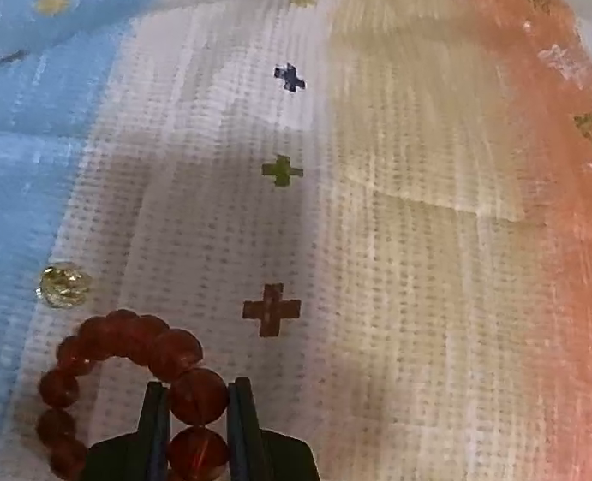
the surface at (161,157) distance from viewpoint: 206 mm
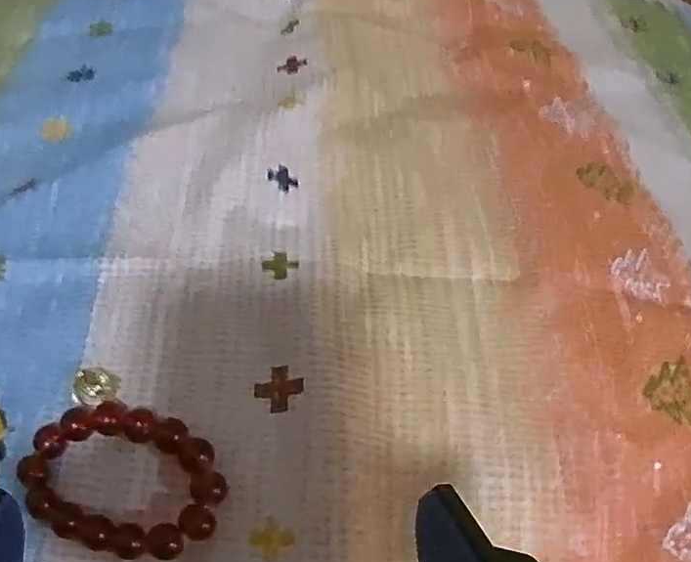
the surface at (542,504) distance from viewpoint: 213 mm
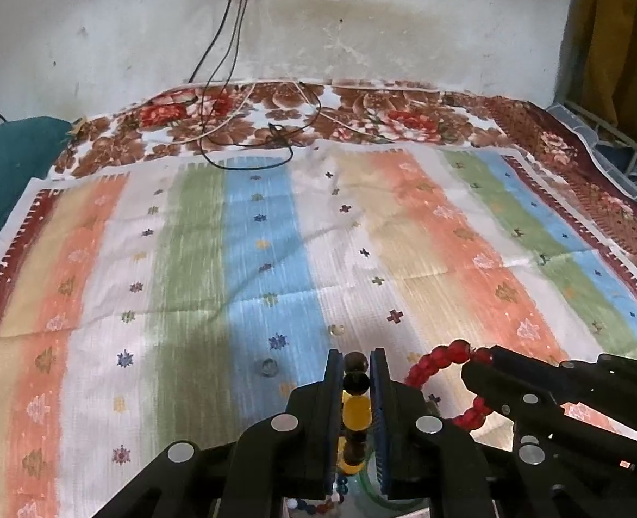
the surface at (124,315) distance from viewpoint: 370 mm
